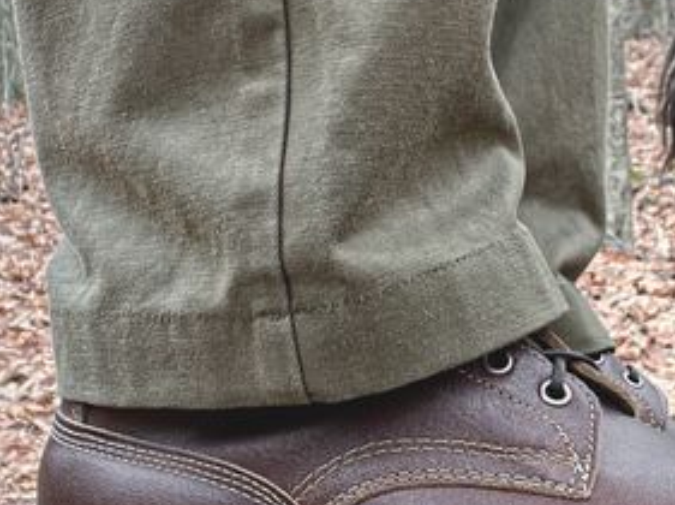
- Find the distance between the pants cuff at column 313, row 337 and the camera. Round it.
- The distance between the lens and the pants cuff at column 313, row 337 is 65cm.
